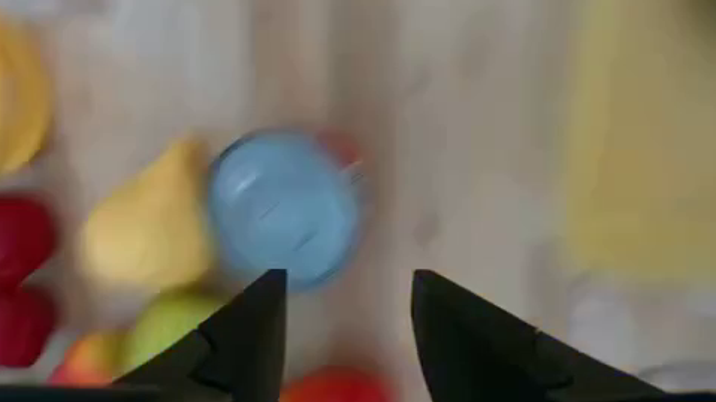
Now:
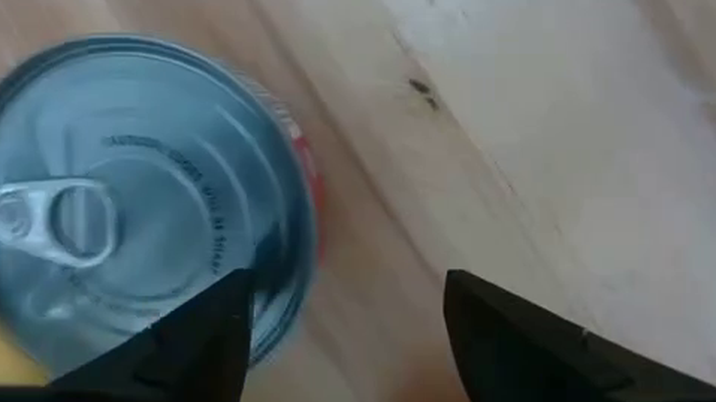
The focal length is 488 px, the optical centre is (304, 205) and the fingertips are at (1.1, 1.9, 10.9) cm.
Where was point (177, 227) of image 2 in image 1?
[287, 229]
